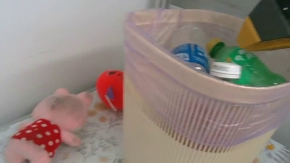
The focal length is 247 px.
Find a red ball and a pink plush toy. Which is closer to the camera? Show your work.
Red ball: at (110, 88), depth: about 60.7 cm
Pink plush toy: at (44, 135), depth: about 46.7 cm
Depths: 46.7 < 60.7
Closer: pink plush toy
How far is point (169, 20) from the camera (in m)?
0.455
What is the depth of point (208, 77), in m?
0.236
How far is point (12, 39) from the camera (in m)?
0.523
